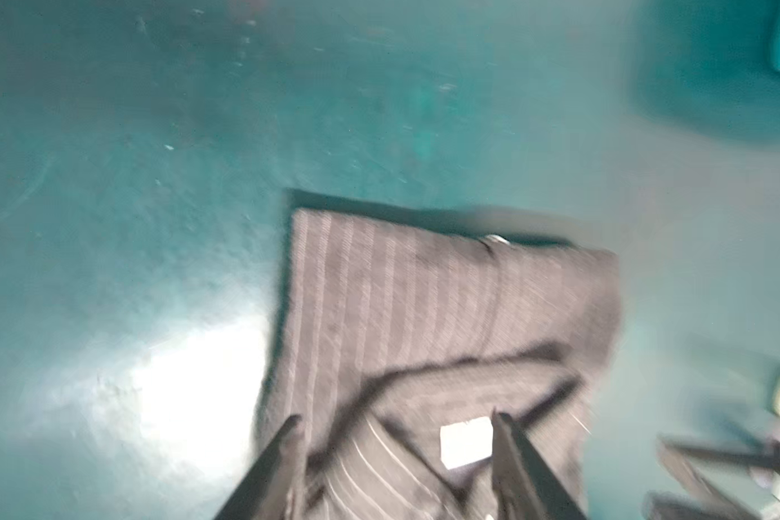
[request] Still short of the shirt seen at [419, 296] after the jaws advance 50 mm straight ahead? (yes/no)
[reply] yes
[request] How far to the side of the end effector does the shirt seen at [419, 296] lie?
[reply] right by 13 mm
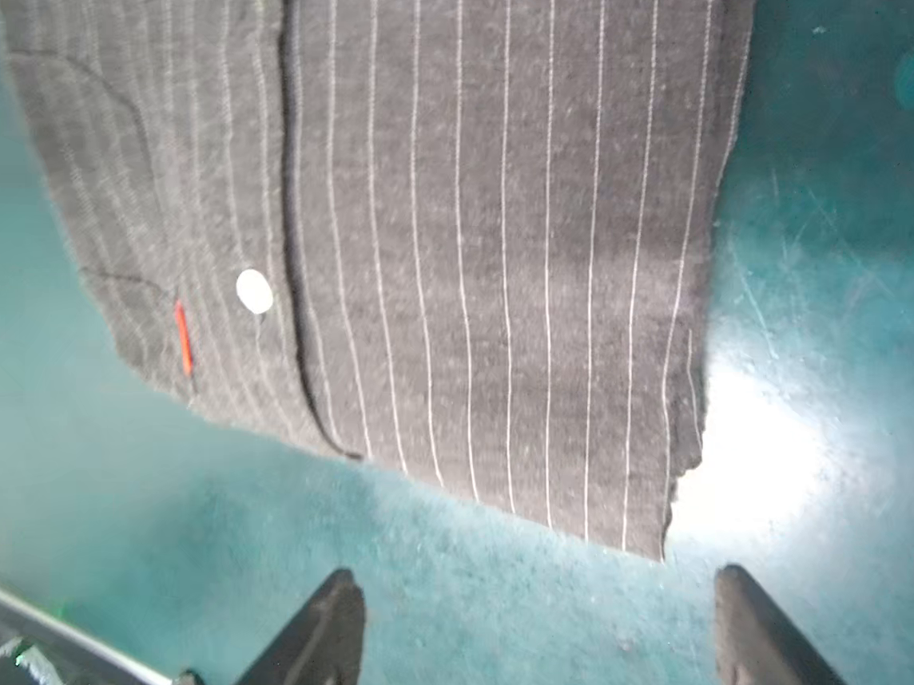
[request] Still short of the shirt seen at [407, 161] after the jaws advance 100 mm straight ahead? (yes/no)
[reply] no
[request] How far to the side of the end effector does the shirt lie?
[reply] left by 28 mm
